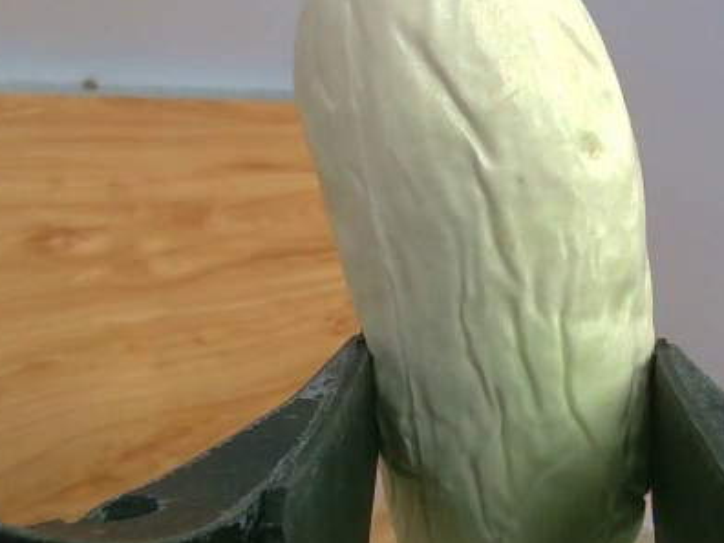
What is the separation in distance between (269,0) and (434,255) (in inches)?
29.39

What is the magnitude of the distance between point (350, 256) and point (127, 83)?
0.725 metres

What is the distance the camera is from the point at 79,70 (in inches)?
29.79

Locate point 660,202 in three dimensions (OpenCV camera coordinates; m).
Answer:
(0.292, -0.069, 0.738)

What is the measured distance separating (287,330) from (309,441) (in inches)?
23.27

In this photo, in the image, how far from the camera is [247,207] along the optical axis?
76.0 cm

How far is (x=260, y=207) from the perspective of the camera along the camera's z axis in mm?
768

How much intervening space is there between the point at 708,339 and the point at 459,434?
0.686 meters

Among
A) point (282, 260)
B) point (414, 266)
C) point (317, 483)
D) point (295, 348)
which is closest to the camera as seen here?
point (317, 483)

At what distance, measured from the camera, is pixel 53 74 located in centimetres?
74.6

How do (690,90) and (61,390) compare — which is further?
(690,90)

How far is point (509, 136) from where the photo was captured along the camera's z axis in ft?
0.342

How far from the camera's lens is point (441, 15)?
103 millimetres

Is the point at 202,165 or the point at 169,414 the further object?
the point at 202,165

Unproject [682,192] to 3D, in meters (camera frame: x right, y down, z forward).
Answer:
(0.308, -0.076, 0.720)

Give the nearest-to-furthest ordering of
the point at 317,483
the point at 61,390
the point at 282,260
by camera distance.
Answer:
the point at 317,483
the point at 61,390
the point at 282,260

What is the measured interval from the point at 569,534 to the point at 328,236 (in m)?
0.675

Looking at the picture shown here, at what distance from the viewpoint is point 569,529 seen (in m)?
0.121

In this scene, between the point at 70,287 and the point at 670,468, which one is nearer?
the point at 670,468

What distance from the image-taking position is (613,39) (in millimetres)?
746

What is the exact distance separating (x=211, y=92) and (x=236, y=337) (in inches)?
12.19

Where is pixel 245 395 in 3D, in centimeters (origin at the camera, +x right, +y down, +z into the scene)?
(-8.3, 9.3, 62.3)

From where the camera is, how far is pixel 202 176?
75.8cm
